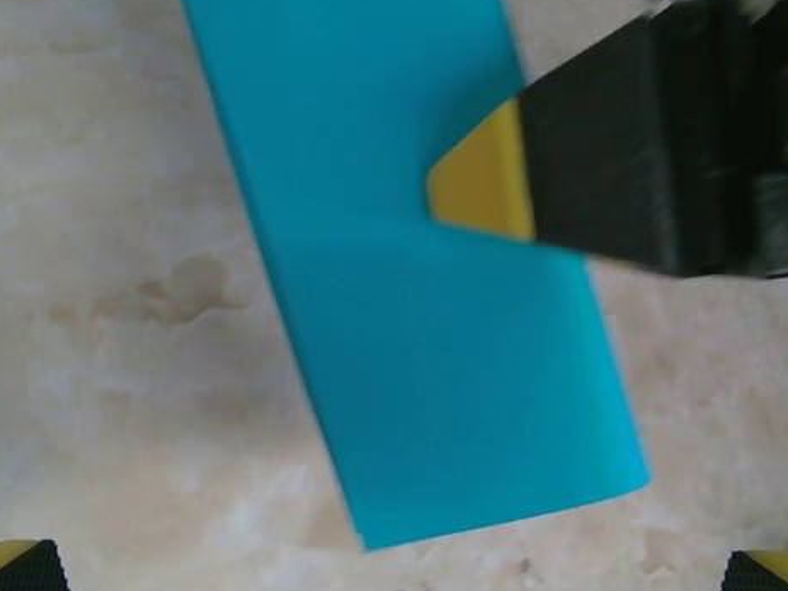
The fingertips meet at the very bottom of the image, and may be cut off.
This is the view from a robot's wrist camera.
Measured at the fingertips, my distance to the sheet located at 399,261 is 11.7 cm.
